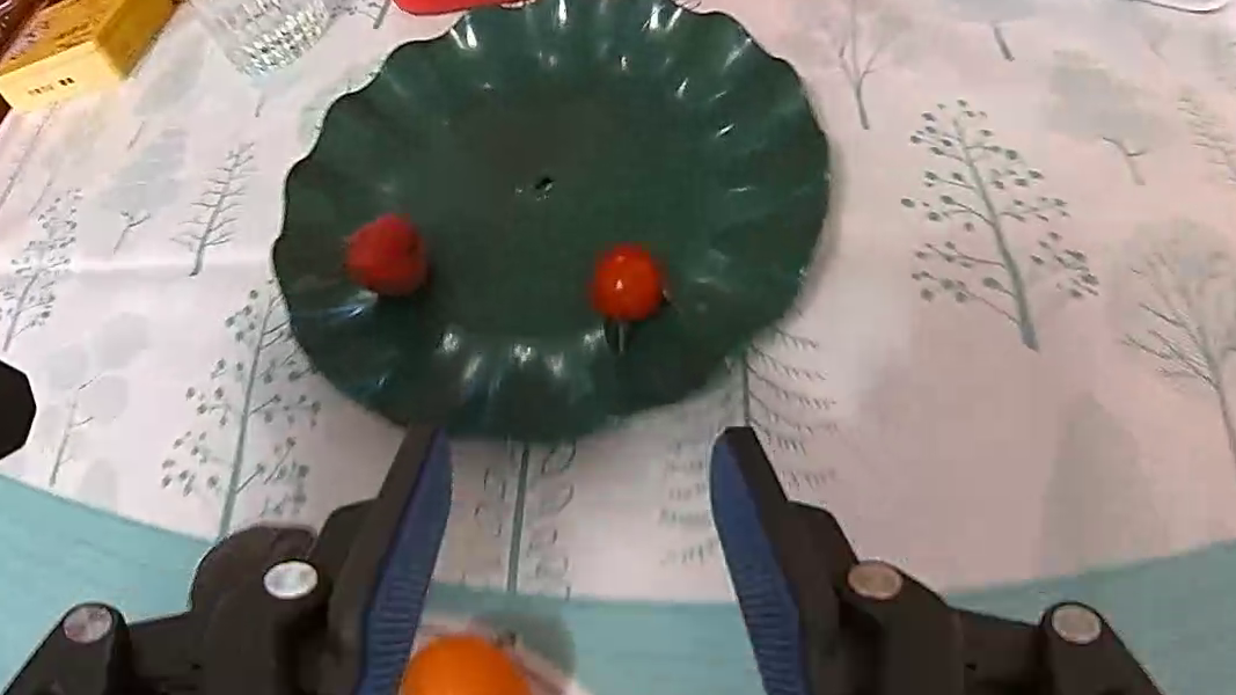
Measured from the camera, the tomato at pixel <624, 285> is 25.2 centimetres away.
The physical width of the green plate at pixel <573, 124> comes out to 23.5 centimetres.
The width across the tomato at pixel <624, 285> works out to 2.6 centimetres.
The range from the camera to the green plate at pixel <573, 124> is 32.7 centimetres.
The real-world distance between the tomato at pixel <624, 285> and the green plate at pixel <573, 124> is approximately 10.6 centimetres.
